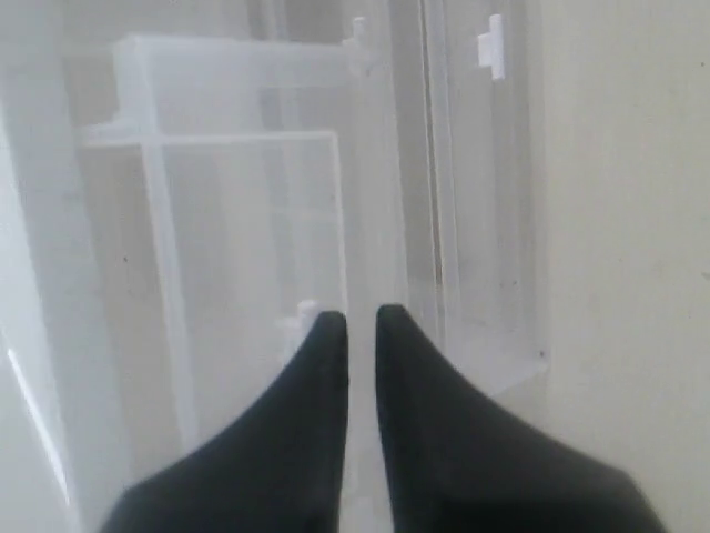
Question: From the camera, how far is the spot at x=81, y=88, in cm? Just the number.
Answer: 16.6

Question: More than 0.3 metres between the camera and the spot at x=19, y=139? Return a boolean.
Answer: false

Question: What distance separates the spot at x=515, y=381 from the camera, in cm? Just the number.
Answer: 31.1

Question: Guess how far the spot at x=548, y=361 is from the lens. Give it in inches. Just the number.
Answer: 11.7

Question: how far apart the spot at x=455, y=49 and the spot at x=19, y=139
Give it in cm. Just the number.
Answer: 18.9

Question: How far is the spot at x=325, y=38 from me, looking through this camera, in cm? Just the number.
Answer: 22.3

